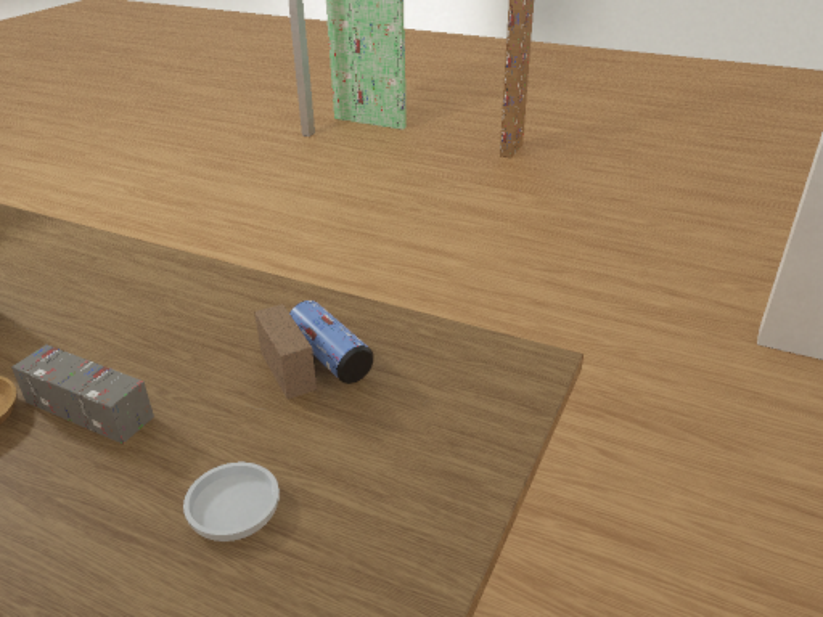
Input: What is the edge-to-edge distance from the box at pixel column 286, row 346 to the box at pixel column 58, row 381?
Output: Roughly 14.8 cm
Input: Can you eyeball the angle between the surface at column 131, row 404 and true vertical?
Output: Roughly 1°
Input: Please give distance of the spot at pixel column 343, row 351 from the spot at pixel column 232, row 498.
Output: Roughly 21.6 cm
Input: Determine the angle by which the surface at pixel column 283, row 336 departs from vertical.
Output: Roughly 90°
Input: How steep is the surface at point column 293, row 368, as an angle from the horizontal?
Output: Roughly 90°
